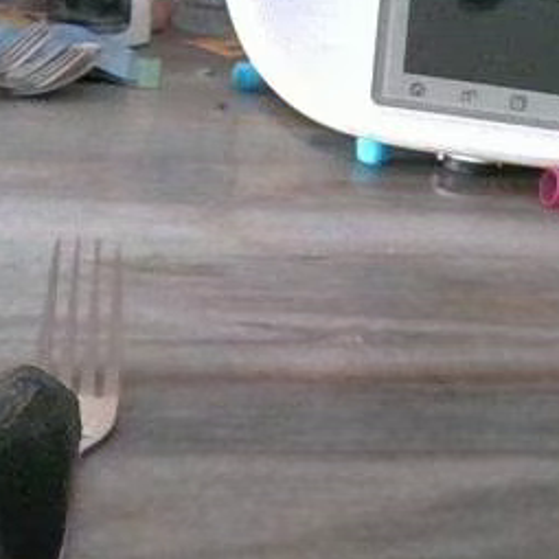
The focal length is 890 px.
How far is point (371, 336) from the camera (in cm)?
29.7
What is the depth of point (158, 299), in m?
0.298
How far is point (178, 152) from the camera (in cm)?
42.9
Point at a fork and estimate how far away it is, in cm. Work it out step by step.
Pixel: (77, 340)
Opposite edges: (43, 342), (122, 347)
Size in pixels = √((122 - 43)² + (347 - 342)²) = 79 px
True size ≈ 2.3 cm
Depth = focal length · true size / size in pixels = 890 · 2.3 / 79 = 25.9 cm
